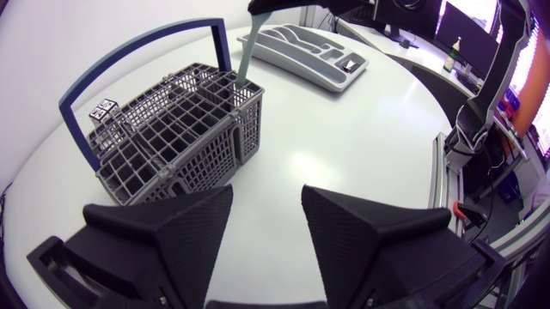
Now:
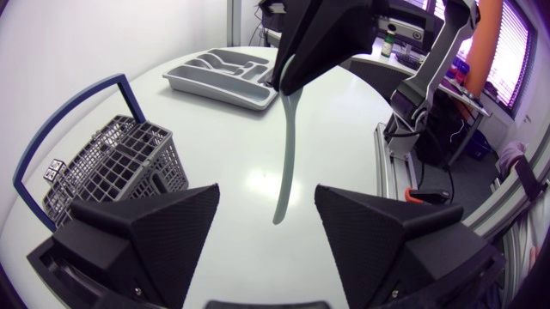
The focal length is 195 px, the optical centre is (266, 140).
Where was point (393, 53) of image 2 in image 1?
[454, 70]
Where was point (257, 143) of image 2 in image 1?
[331, 123]
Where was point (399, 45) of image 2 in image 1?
[460, 63]
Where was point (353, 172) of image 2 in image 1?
[413, 173]
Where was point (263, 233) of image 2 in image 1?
hidden
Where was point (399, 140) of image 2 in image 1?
[455, 154]
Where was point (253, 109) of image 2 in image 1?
[330, 90]
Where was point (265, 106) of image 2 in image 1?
[342, 89]
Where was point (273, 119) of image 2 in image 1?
[348, 104]
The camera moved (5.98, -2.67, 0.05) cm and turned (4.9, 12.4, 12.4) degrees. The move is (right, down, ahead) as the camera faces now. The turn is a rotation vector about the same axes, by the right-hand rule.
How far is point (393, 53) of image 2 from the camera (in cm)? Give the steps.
Match in image 1: (454, 70)
Lens distortion: too large to triangulate
Estimated depth ≈ 130.7 cm
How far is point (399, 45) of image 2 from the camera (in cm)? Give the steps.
Match in image 1: (460, 63)
Lens distortion: too large to triangulate
Estimated depth ≈ 156.1 cm
